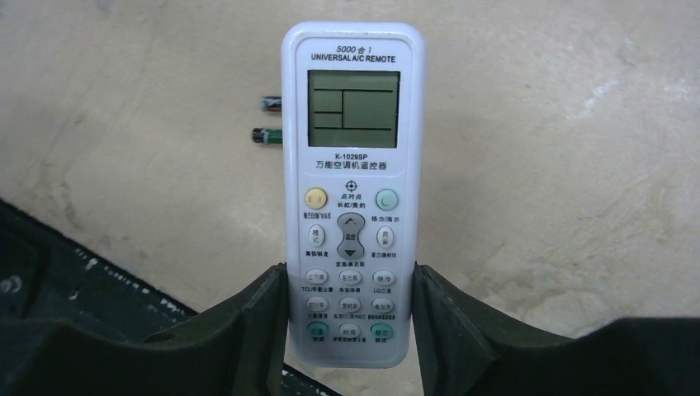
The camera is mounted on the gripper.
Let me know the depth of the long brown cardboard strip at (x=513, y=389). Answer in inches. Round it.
I can't spot any long brown cardboard strip.
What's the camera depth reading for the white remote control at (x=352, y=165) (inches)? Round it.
Approximately 5 in.
